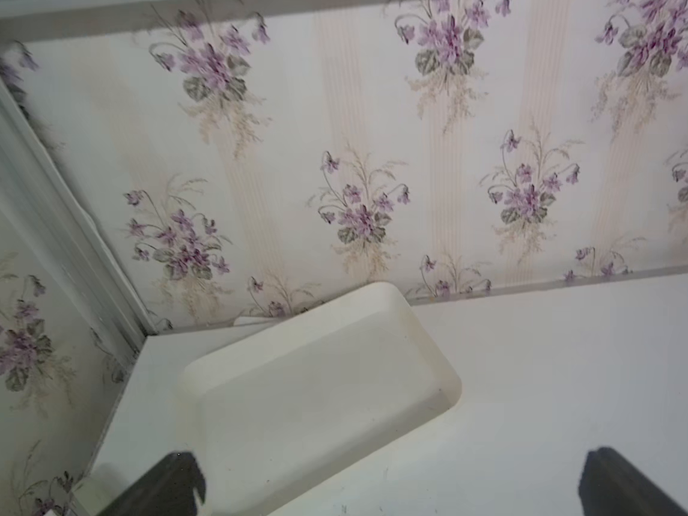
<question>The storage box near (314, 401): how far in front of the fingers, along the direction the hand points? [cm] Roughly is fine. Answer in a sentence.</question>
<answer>The along-axis distance from the fingertips to the storage box near (314, 401) works out to 25 centimetres.</answer>
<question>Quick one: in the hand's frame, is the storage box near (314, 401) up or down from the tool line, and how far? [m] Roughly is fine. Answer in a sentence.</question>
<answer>The gripper's vertical error to the storage box near (314, 401), expressed in its own frame, is 0.25 metres down.</answer>
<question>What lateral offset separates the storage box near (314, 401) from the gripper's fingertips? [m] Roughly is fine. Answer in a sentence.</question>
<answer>Centering the tool tip on the storage box near (314, 401) calls for a sideways translation of 0.08 metres to the left.</answer>
